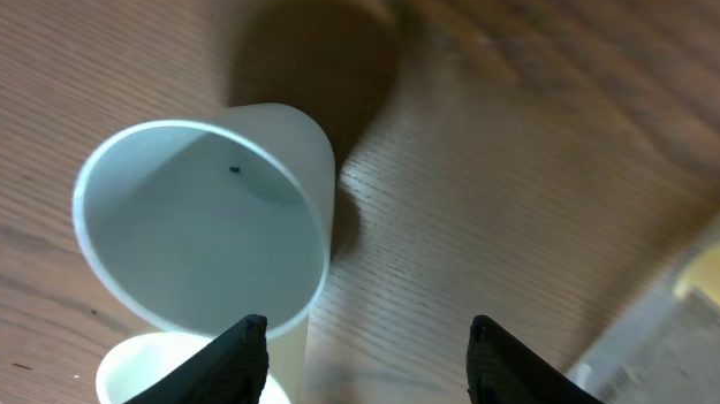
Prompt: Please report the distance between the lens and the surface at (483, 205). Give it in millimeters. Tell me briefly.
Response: The camera sees the surface at (483, 205) at a depth of 188 millimeters.

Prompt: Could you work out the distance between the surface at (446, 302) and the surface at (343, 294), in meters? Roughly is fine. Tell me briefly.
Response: The Euclidean distance from the surface at (446, 302) to the surface at (343, 294) measures 0.06 meters.

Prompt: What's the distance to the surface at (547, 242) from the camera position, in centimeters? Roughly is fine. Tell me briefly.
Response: From the viewpoint of this photo, the surface at (547, 242) is 19 centimeters away.

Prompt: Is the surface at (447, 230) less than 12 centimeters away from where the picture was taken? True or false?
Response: False

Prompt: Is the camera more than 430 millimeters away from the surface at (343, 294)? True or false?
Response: False

